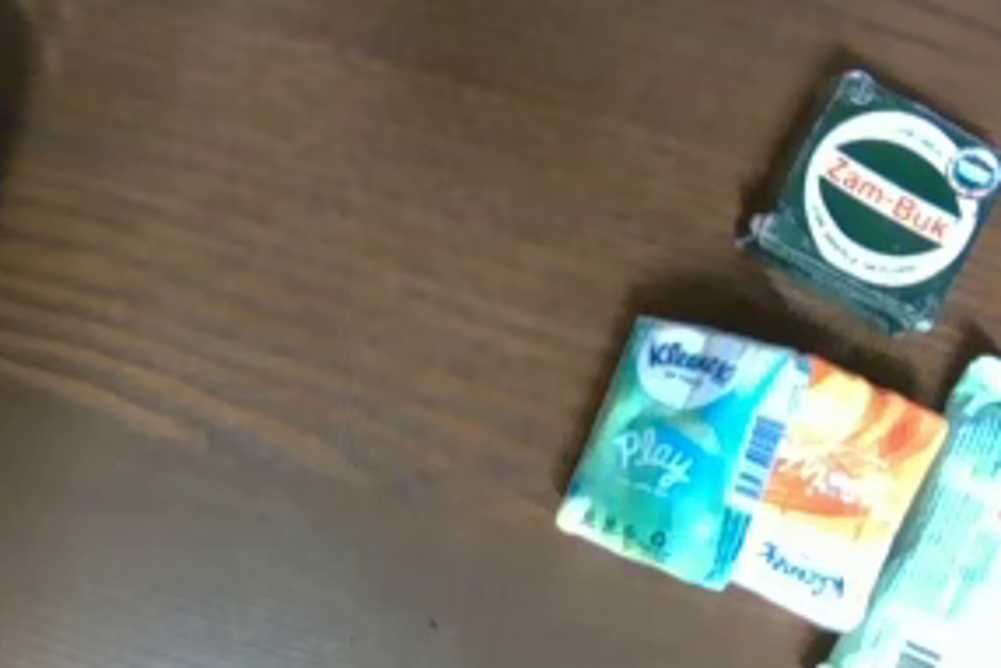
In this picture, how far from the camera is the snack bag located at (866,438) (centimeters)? 35.1 centimeters
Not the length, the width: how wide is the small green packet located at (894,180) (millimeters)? 63 millimeters
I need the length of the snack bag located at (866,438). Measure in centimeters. 7.3 centimeters
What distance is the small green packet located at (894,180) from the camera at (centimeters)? 35.8 centimeters
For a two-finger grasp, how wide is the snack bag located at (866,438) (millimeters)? 43 millimeters
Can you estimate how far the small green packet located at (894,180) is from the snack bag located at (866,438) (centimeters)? 8.3 centimeters
